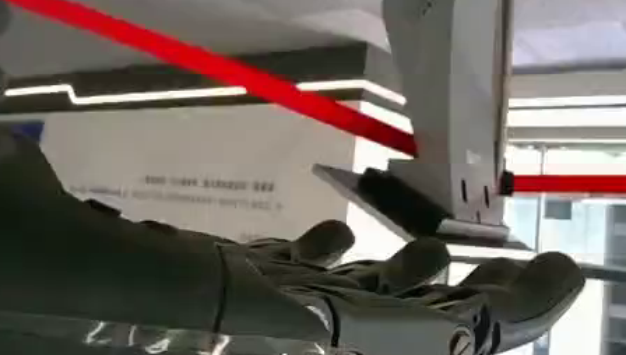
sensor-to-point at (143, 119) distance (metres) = 5.19
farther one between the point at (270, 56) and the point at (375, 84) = point at (270, 56)
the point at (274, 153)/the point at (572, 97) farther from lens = point at (274, 153)
